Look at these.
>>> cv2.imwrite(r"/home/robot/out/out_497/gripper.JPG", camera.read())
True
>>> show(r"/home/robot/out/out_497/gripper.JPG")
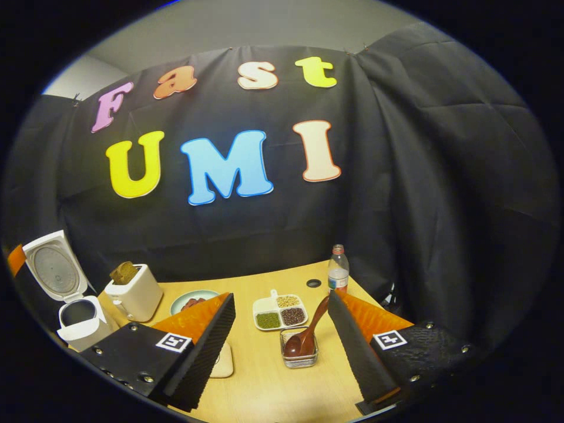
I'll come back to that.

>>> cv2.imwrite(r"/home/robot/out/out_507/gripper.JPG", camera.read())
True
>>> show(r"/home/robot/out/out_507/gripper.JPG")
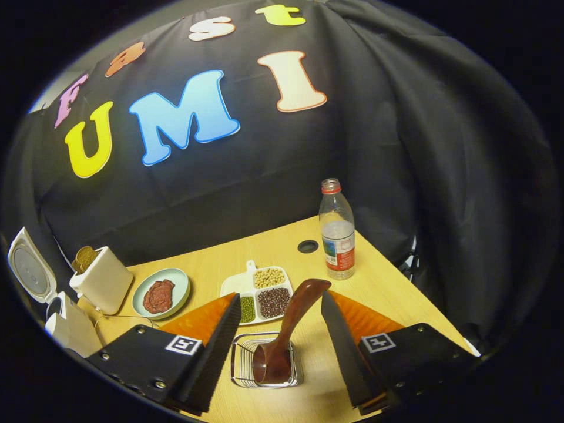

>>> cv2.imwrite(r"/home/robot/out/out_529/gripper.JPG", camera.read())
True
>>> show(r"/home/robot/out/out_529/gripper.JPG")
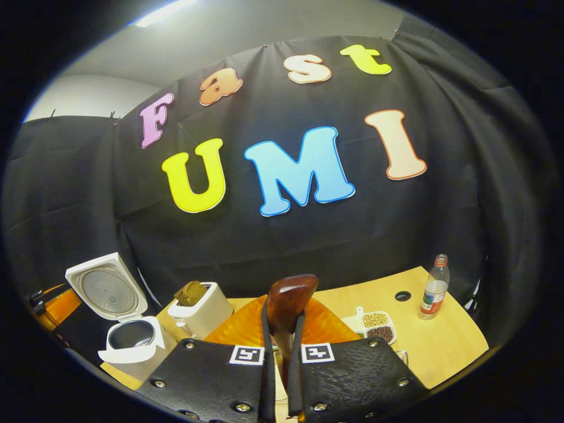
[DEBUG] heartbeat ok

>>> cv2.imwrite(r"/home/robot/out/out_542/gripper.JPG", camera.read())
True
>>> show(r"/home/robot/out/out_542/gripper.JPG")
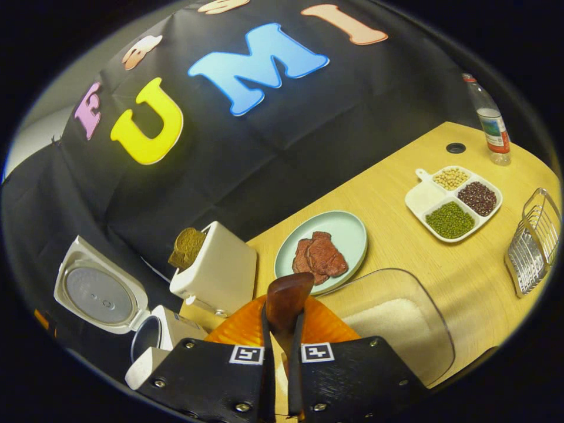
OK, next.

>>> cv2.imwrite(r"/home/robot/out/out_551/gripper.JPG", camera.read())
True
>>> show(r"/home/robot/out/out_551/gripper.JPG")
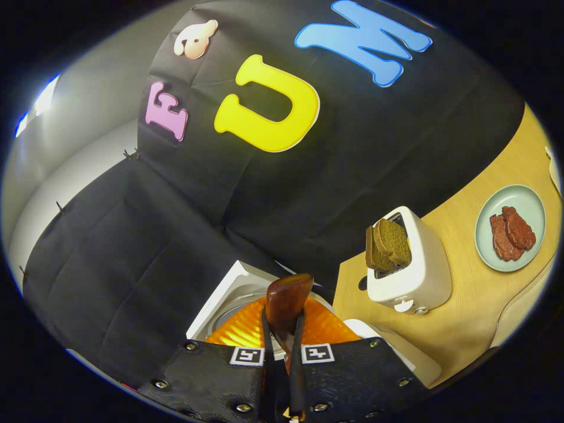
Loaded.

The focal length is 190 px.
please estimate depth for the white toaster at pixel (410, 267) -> approx. 23.3 cm
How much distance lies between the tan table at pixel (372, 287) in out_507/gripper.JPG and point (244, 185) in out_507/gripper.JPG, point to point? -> approx. 47.6 cm
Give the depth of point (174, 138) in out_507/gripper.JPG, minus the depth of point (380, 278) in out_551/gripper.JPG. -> 20.4 cm
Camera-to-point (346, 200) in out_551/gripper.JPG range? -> approx. 54.3 cm
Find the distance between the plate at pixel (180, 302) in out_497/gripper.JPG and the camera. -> approx. 51.8 cm
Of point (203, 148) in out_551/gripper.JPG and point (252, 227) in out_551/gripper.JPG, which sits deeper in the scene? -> point (252, 227) in out_551/gripper.JPG
